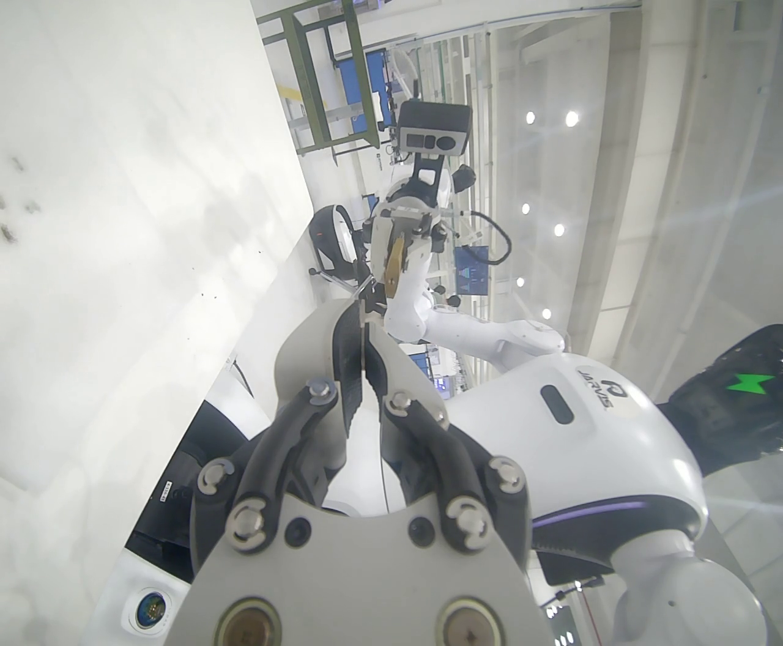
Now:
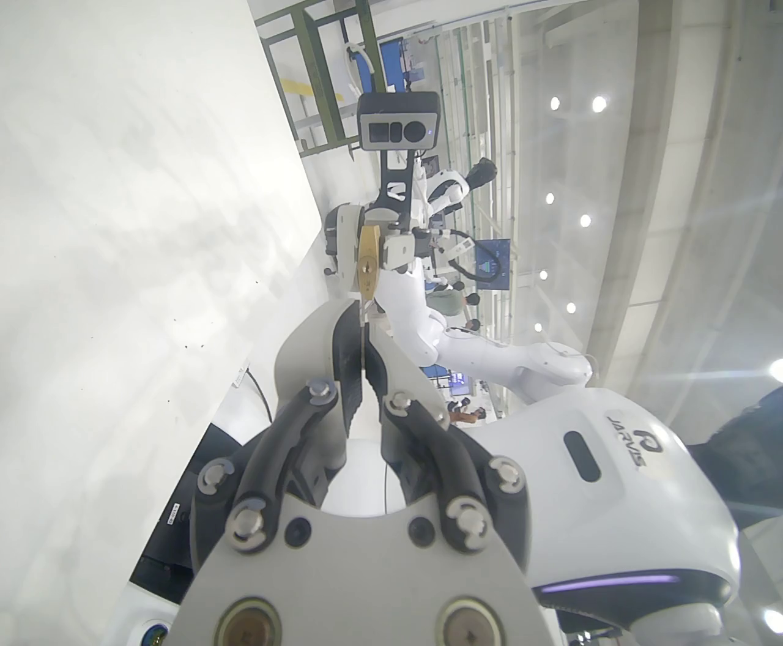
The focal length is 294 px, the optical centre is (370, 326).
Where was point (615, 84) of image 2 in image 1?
[587, 99]
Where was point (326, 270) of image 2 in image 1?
[311, 270]
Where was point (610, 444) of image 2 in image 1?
[581, 391]
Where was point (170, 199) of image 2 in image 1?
[189, 161]
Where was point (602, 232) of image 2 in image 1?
[574, 240]
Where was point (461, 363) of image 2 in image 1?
[447, 336]
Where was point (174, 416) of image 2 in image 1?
[192, 352]
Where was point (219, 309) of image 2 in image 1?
[228, 267]
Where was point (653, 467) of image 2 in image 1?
[619, 408]
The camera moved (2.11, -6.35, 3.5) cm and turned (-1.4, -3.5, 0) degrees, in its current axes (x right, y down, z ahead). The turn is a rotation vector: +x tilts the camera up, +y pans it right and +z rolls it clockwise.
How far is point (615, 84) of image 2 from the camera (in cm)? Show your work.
Same point in image 1: (587, 99)
Lens distortion: too large to triangulate
Depth ≈ 333.8 cm
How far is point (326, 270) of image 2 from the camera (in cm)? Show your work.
Same point in image 1: (311, 270)
Lens distortion: small
Corrected for the turn = (311, 270) rotated by (1.4, 3.5, 0) degrees = (329, 263)
Shift in y = 263 − 270 = -7 px, too small to triangulate
Depth ≈ 254.4 cm
